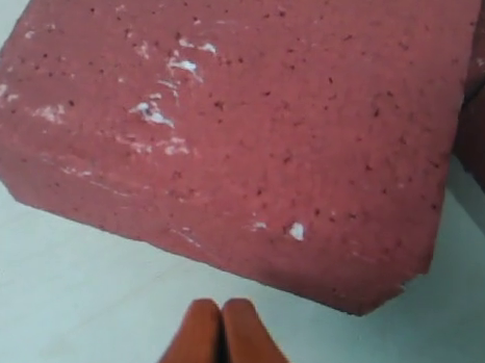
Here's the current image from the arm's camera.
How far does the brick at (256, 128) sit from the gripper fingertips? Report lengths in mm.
53 mm.
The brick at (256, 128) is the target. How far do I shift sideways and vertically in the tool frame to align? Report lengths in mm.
Right by 9 mm; up by 44 mm.
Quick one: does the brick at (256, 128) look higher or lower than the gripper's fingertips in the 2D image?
Higher.
